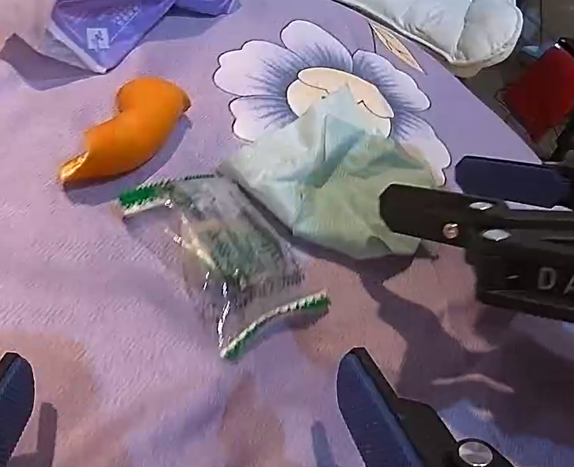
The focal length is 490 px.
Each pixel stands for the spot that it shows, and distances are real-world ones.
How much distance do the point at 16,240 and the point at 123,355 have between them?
0.060 meters

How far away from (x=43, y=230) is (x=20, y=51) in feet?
0.410

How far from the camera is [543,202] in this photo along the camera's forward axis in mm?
201

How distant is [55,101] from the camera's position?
20.8 cm

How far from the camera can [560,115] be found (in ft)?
4.798

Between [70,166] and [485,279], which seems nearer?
[485,279]

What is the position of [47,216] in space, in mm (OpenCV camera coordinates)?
(-91, -7, 170)

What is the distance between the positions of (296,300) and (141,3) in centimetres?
17.4

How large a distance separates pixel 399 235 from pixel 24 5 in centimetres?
20.7

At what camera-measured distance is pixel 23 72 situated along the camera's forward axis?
213mm

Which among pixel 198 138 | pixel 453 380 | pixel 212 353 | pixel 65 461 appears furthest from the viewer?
pixel 198 138

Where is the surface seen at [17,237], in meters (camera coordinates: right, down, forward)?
(-0.098, 0.002, 0.159)

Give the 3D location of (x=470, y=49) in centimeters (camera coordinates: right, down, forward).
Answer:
(43.6, -40.8, 100.5)

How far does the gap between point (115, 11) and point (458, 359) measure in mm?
232

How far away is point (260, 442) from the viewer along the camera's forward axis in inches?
5.70

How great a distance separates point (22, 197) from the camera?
0.171 metres

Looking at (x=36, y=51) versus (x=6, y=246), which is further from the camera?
(x=36, y=51)

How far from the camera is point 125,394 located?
5.49 inches

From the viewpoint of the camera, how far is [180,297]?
170mm

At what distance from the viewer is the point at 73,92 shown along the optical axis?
216 mm

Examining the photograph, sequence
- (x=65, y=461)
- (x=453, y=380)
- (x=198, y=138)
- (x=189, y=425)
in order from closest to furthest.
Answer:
(x=65, y=461) → (x=189, y=425) → (x=453, y=380) → (x=198, y=138)

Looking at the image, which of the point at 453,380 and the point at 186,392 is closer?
the point at 186,392

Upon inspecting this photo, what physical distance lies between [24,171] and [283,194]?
111mm
